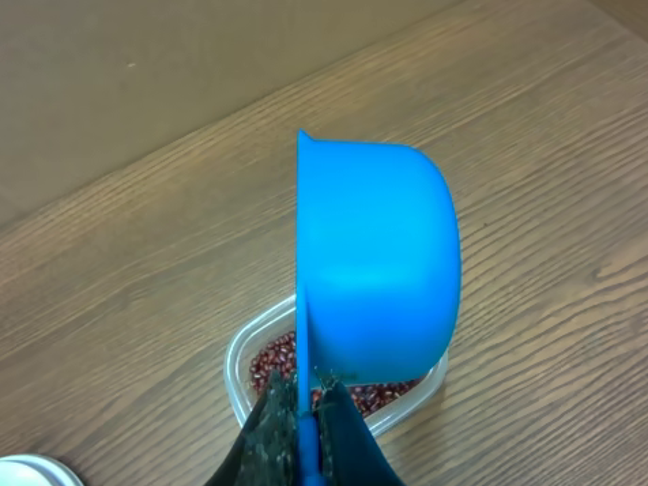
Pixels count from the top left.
Operator: Compared with the surface at (564, 184), is the surface at (463, 455) farther from the camera? Return a boolean.
Robot: False
Operator: Camera-to-surface at (584, 180) range in inches? Tell me briefly.
Robot: It's roughly 17.6 inches from the lens.
Operator: What distance separates the surface at (101, 449) from the camera in inches? Tell me briefly.
Robot: Maybe 15.1 inches.
Operator: Which one is farther, camera-wise: the surface at (234, 343) or the surface at (641, 294)? Tell me briefly.
Robot: That would be the surface at (641, 294).
